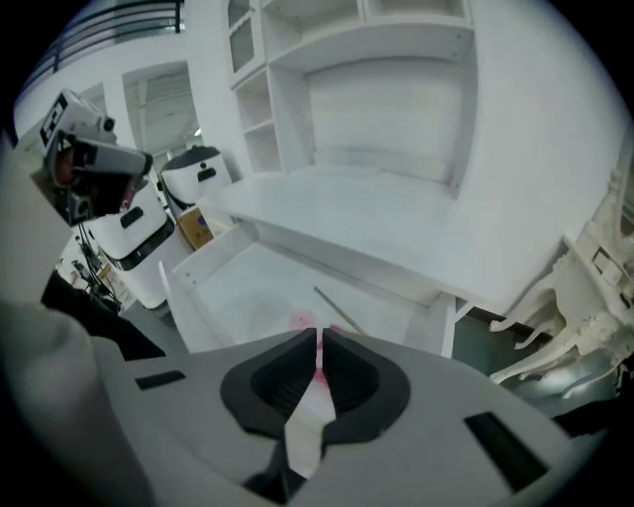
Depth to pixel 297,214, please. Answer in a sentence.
It's 319 millimetres away.

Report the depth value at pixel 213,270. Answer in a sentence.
Pixel 213,270 sits about 391 millimetres away.

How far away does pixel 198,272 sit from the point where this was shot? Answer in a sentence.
The camera is 355 millimetres from pixel 198,272.

